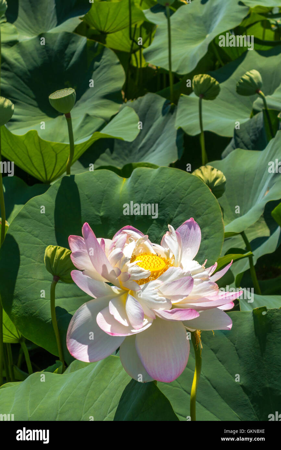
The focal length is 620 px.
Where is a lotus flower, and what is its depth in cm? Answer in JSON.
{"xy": [144, 299], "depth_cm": 64.3}
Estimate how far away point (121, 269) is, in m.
0.668
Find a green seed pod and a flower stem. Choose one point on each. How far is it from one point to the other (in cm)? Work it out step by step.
Green seed pod: at (59, 263), depth: about 81.3 cm
Flower stem: at (55, 320), depth: about 85.4 cm
Difference in the image plane: about 8.4 cm
Depth difference = 85.4 - 81.3 = 4.1 cm
Distance = sqrt(difference in the image plane^2 + depth difference^2) = sqrt(8.4^2 + 4.1^2) = 9.3 cm
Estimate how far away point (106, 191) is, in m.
0.959
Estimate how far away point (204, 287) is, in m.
0.640
